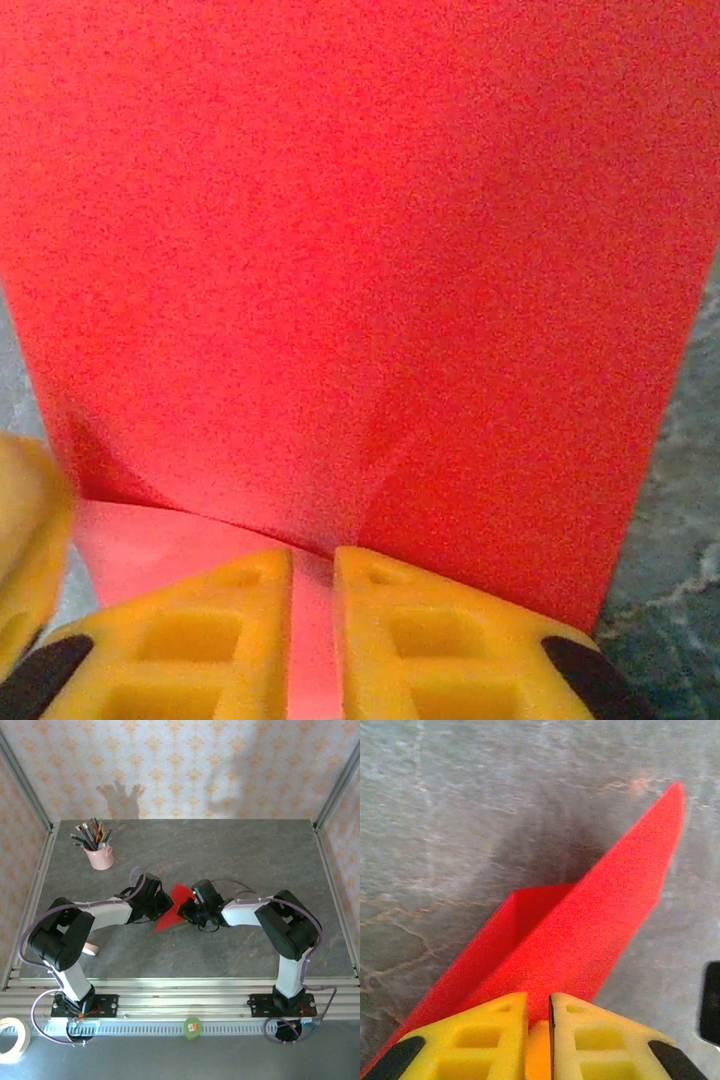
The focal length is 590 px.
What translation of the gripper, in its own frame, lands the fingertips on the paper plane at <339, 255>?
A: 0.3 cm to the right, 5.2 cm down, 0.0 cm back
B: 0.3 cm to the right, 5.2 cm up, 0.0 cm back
B
